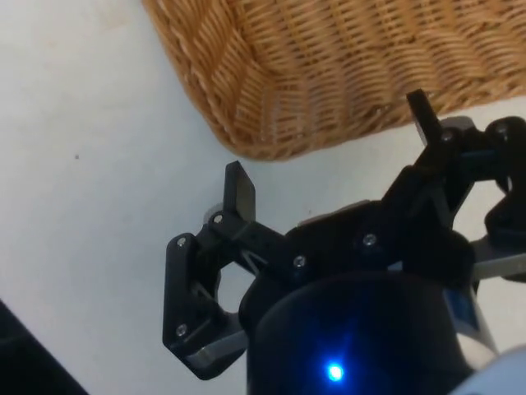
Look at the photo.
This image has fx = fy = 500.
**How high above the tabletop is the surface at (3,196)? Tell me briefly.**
Measured up from the tabletop, the surface at (3,196) is at 0 millimeters.

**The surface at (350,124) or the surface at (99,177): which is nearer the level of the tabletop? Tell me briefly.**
Of the surface at (350,124) and the surface at (99,177), the surface at (99,177) is lower.

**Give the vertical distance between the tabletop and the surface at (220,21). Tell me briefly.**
Relative to the tabletop, the height of the surface at (220,21) is 15 millimeters.

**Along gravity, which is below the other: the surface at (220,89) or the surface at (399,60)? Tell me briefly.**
The one that's lower is the surface at (399,60).

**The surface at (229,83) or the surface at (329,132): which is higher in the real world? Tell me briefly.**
The one that's higher is the surface at (329,132).

